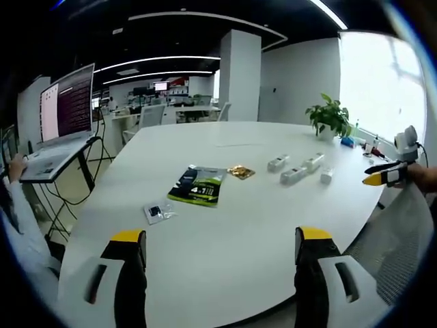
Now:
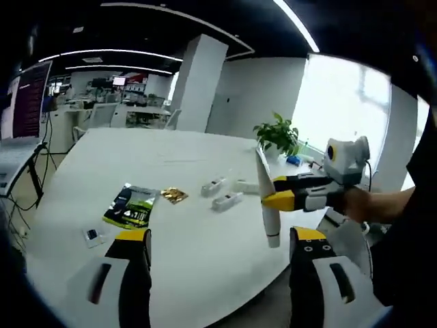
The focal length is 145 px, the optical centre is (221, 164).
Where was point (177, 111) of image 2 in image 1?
[226, 105]
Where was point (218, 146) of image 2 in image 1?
[274, 132]
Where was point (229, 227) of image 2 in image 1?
[299, 199]
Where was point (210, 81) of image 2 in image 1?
[253, 73]
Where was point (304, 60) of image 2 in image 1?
[336, 39]
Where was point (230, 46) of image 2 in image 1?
[263, 37]
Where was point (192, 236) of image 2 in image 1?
[264, 208]
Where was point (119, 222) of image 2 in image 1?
[186, 198]
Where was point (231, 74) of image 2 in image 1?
[270, 64]
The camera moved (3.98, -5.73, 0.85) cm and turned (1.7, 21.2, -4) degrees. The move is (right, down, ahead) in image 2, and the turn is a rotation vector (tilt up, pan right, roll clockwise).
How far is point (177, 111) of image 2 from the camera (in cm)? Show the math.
Match in image 1: (226, 105)
Lens distortion: small
With the camera's turn undone = (226, 105) rotated by (-1.7, -21.2, 4) degrees = (175, 106)
Parallax in y = 106 − 111 = -5 px, too small to triangulate
Depth ≈ 188.1 cm
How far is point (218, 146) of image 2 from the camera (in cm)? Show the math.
Match in image 1: (274, 132)
Lens distortion: small
With the camera's turn undone = (274, 132) rotated by (-1.7, -21.2, 4) degrees = (220, 140)
Parallax in y = 140 − 146 = -6 px, too small to triangulate
Depth ≈ 104.7 cm
